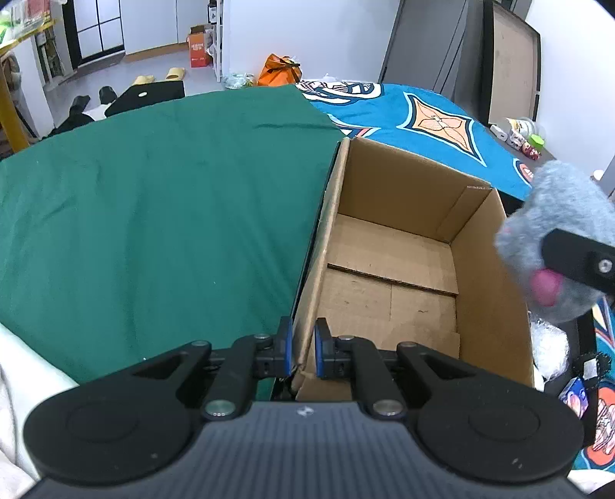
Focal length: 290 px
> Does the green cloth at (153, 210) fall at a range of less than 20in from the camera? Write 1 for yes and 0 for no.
1
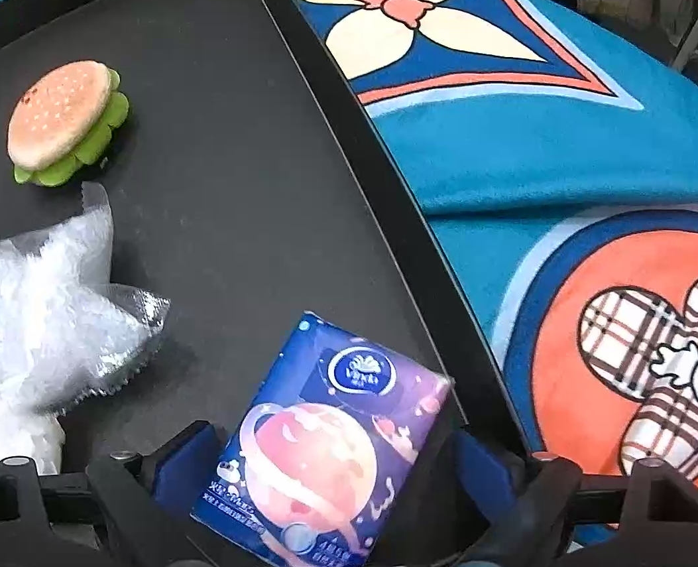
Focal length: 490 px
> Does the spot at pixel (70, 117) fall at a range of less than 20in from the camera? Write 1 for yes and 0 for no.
1
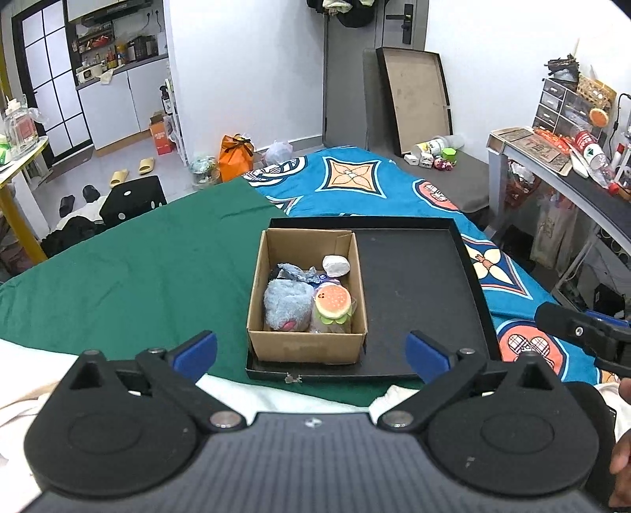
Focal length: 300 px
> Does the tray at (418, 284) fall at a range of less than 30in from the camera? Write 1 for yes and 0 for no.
1
